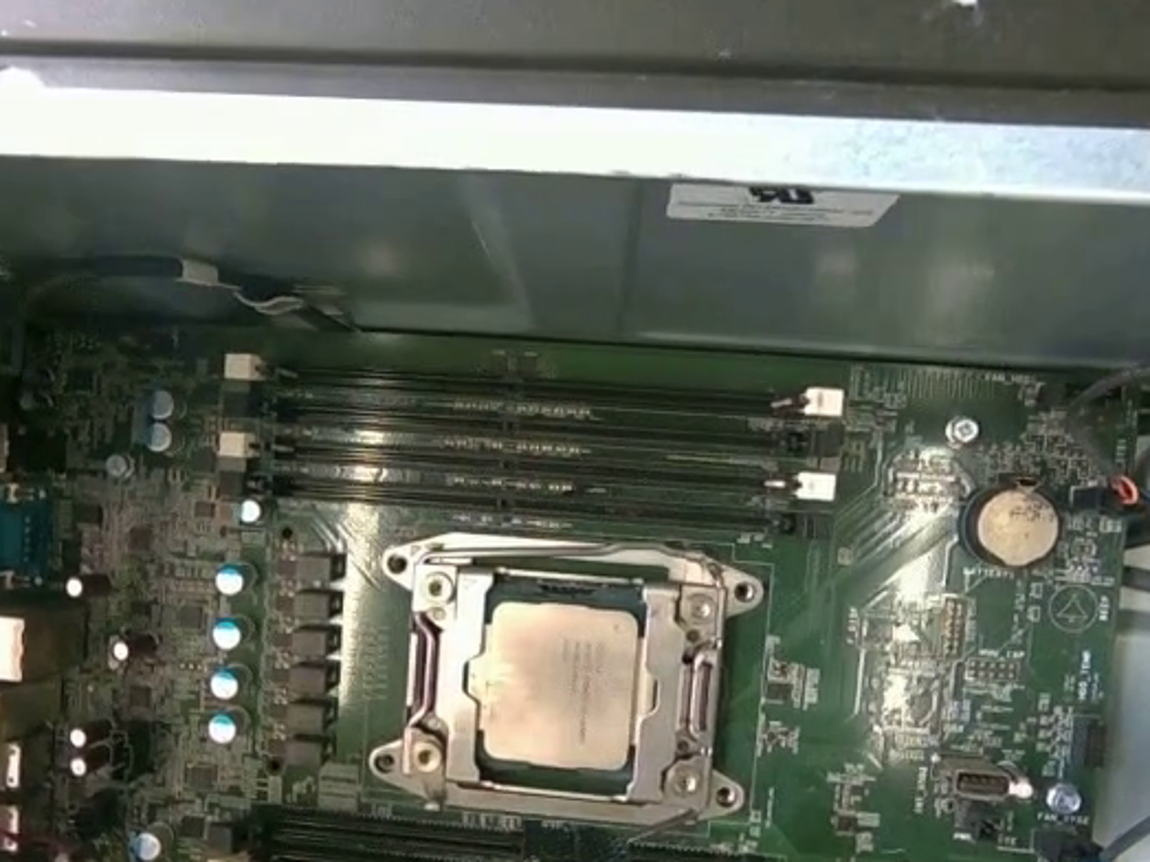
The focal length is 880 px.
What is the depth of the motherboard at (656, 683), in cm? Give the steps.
Real span ≈ 29.2 cm
Opposite edges: (62, 683), (1109, 683)
Span in the image = 1109 − 62 = 1047 px
Distance from the camera = focal length × real span ÷ span in the image = 880 × 29.2 ÷ 1047 = 24.5 cm
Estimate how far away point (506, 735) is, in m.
0.236
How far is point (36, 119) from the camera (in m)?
0.091
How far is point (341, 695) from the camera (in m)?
0.247
